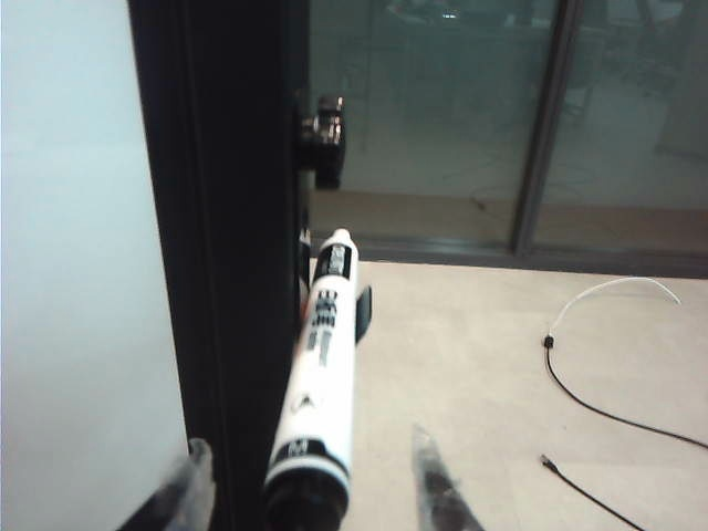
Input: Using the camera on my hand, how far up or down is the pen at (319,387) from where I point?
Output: 0.5 cm up
